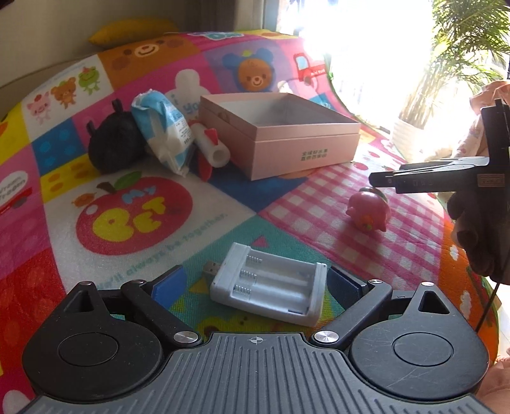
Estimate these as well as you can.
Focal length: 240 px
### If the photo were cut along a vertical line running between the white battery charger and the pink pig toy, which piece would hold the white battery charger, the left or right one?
left

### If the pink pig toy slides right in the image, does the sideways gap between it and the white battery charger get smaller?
no

